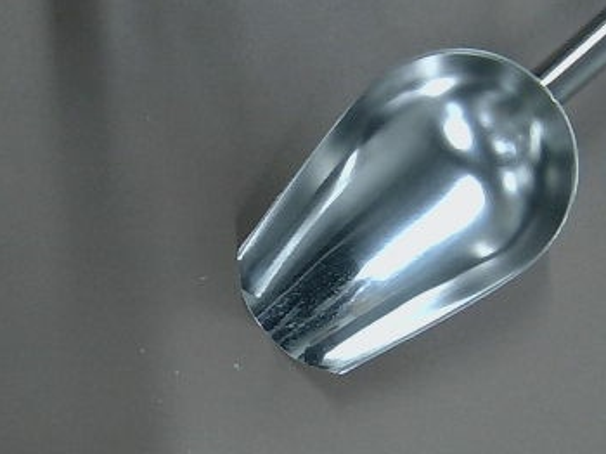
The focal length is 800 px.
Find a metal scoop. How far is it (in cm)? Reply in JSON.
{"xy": [438, 186], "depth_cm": 33.7}
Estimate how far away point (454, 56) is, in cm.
32.3
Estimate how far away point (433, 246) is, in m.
0.338
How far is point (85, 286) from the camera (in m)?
0.369
